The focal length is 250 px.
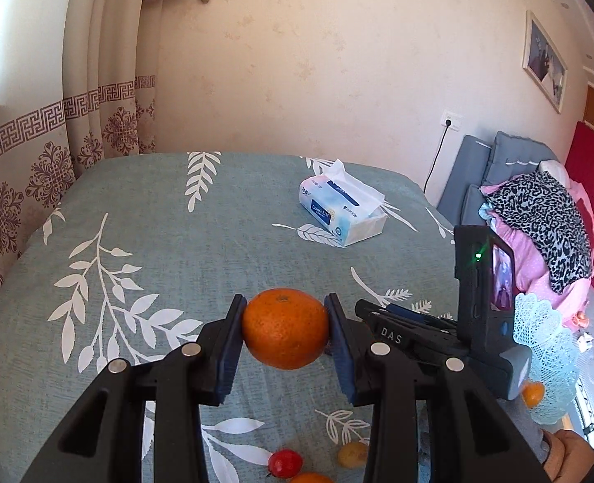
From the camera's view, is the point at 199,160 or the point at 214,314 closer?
the point at 214,314

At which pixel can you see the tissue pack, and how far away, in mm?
(341, 209), 370 mm

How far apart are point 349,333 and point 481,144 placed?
174.7cm

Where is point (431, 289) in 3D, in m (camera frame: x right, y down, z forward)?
(0.205, 0.074, 0.343)

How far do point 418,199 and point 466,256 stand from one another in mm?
455

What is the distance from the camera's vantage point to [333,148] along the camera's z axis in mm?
1174

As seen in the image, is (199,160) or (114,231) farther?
(199,160)

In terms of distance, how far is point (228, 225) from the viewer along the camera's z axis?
0.359m

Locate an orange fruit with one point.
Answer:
(533,394)

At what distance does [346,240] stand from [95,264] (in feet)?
1.140

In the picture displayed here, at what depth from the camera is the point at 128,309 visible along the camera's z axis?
224 millimetres

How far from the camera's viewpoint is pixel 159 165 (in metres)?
0.420

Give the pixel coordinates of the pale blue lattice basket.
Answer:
(546, 359)

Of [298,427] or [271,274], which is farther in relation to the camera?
[271,274]

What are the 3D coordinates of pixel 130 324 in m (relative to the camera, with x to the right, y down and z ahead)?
(-0.172, 0.087, 0.213)

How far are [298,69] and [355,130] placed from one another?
1.354 ft

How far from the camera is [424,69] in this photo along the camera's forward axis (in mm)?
971

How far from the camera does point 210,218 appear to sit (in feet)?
1.199

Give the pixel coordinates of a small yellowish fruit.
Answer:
(352, 454)

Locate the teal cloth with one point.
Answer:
(156,253)

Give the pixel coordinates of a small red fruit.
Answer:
(285, 463)

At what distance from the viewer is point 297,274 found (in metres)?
0.319

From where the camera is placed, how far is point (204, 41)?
72.3cm
